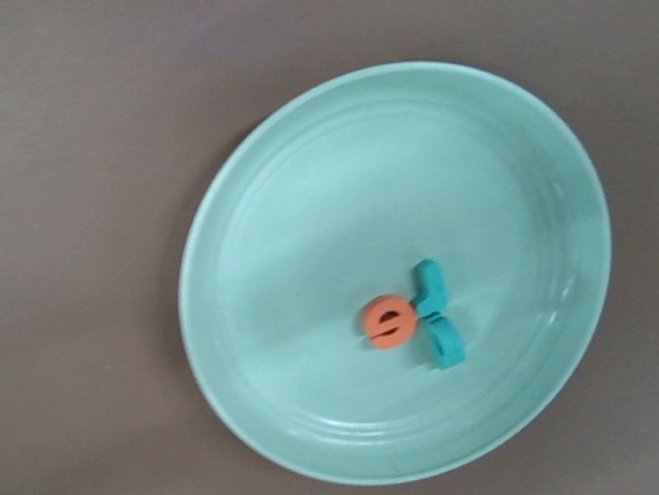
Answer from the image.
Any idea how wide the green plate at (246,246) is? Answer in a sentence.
In reality, the green plate at (246,246) is 19.6 cm wide.
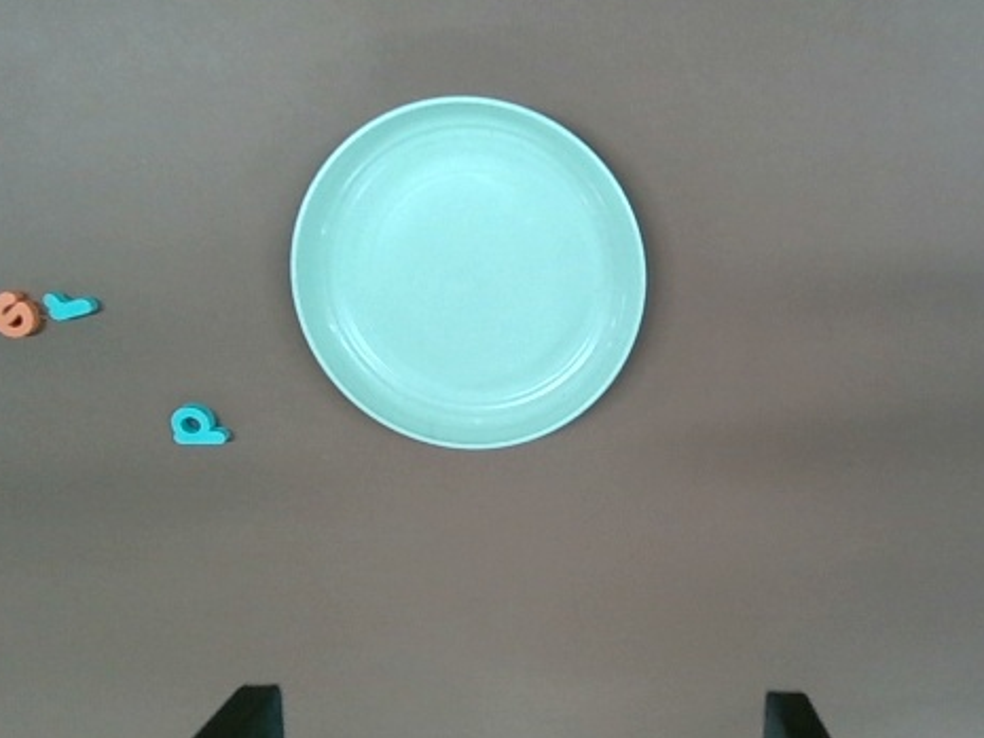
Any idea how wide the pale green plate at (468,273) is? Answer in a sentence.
In reality, the pale green plate at (468,273) is 19.9 cm wide.
